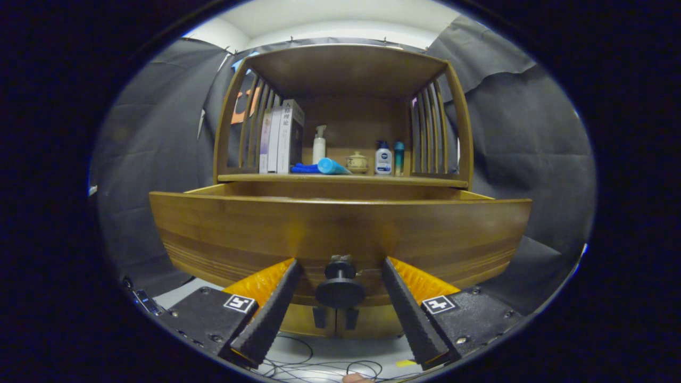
Need depth of the brown wooden drawer seen at column 340, row 233 from the camera.
13.4 cm
Is it the round black drawer knob seen at column 340, row 284 or the spot at column 368, row 117 that's farther from the camera?
The spot at column 368, row 117
closer one? the spot at column 285, row 101 / the spot at column 235, row 276
The spot at column 235, row 276
Which is at a greater distance from the camera, the spot at column 446, row 254 or the spot at column 299, row 170?
The spot at column 299, row 170
Let me know the depth of the spot at column 280, row 76.
41.0 cm
Along the viewing direction, how far away is the spot at column 270, row 119?
46.3 cm
Tell me how far it is between the round black drawer knob seen at column 340, row 284 and the spot at column 285, row 101.
57.6 cm
